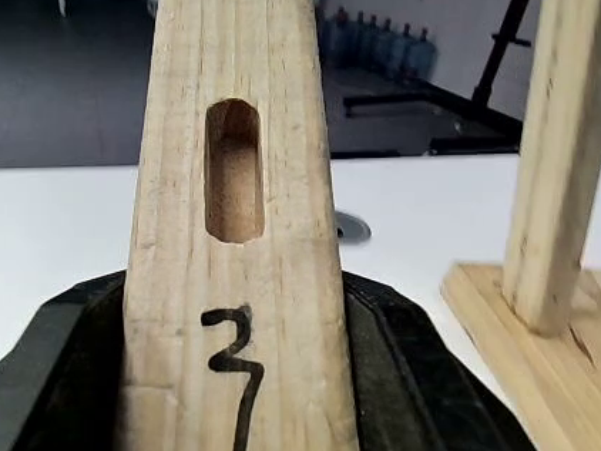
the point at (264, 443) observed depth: 6.6 centimetres.
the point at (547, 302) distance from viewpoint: 25.6 centimetres.
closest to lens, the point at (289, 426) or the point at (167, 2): The point at (289, 426).
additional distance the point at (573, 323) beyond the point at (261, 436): 21.5 centimetres.
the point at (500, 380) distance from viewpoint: 25.6 centimetres.
